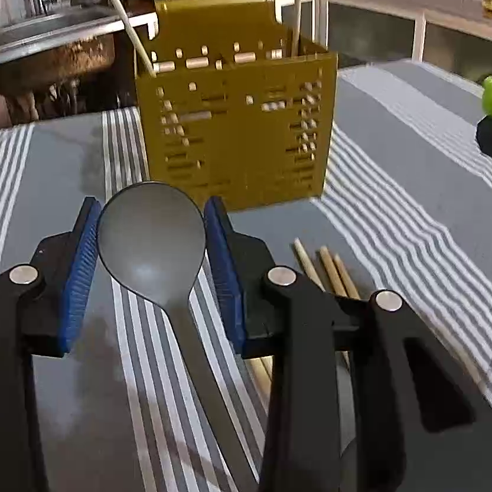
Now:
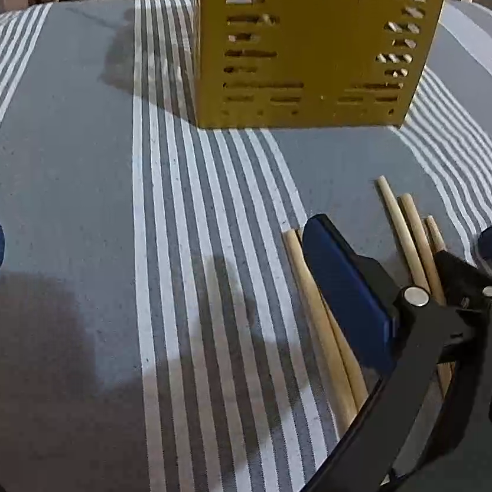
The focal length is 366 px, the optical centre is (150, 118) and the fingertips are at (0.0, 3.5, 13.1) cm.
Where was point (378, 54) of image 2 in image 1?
[286, 147]
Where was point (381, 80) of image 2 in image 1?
[293, 166]
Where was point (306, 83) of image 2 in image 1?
[232, 179]
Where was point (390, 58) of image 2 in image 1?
[297, 149]
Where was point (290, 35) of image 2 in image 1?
[213, 148]
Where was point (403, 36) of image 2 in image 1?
[304, 131]
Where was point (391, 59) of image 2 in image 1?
[298, 150]
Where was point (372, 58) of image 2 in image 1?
[282, 151]
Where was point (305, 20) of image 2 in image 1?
[222, 135]
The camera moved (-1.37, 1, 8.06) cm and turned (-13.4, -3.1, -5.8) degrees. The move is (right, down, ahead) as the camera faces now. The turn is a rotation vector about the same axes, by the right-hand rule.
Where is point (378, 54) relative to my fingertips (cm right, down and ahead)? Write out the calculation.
In image 1: (286, 147)
Lens distortion: too large to triangulate
Depth by eye ≈ 18.2 cm
Right of the camera ≈ 13.4 cm
Down from the camera ≈ -3.8 cm
Offset = (right, down, depth) − fingertips = (13.4, -3.8, 18.2) − (0.0, 3.5, 13.1) = (13.4, -7.3, 5.1) cm
Between the fingers? no
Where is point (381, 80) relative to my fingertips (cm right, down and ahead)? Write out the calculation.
In image 1: (293, 166)
Lens distortion: too large to triangulate
Depth by eye ≈ 19.1 cm
Right of the camera ≈ 14.1 cm
Down from the camera ≈ -2.3 cm
Offset = (right, down, depth) − fingertips = (14.1, -2.3, 19.1) − (0.0, 3.5, 13.1) = (14.1, -5.8, 6.0) cm
Between the fingers? no
